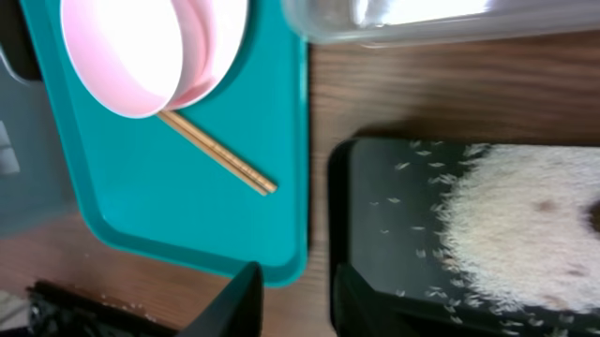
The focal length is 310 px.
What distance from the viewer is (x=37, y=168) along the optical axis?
0.349 m

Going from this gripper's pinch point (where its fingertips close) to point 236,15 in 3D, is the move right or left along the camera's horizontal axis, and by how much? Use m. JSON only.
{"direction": "left", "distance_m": 0.047}

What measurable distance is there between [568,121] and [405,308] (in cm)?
19.6

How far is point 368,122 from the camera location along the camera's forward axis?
0.240 metres

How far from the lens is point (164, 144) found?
320 mm

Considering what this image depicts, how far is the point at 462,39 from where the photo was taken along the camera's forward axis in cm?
20.0

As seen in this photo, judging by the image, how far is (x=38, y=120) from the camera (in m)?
0.346

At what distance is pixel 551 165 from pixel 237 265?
0.287 m

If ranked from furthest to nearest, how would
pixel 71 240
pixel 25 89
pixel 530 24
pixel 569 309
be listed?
pixel 71 240
pixel 25 89
pixel 569 309
pixel 530 24

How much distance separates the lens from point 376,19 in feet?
0.693

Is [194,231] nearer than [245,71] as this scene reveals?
No

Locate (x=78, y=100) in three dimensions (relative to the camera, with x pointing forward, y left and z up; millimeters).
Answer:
(344, 250, 76)

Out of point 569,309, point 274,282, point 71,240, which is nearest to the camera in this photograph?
point 569,309

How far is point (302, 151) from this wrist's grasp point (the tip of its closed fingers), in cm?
16.5

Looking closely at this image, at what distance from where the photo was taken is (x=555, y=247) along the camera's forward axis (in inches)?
8.45

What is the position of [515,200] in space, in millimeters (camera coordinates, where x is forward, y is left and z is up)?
(215, -155, -24)

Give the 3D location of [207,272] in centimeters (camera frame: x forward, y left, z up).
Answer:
(36.2, 10.7, -12.6)

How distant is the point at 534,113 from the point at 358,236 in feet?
0.520

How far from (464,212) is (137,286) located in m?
0.423

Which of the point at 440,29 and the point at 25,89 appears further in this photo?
the point at 25,89

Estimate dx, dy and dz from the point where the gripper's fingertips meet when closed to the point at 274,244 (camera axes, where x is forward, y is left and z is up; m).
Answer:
(0.216, 0.023, -0.044)

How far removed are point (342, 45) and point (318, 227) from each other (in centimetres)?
16.0

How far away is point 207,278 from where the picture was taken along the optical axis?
0.365 metres

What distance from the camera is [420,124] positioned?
227 mm

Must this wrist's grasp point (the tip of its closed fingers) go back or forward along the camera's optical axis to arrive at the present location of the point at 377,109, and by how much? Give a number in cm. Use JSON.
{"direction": "forward", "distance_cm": 14.0}

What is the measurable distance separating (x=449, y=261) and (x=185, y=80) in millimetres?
258

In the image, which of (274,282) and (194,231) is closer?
(274,282)
